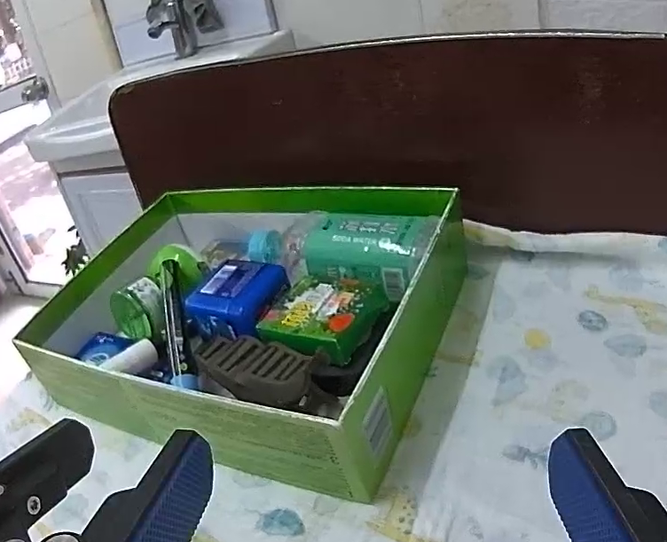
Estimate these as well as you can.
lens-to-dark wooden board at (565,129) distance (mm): 330
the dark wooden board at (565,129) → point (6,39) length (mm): 1691
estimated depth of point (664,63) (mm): 273
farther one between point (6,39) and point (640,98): point (6,39)
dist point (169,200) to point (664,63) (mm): 415
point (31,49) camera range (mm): 1168
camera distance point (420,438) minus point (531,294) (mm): -71
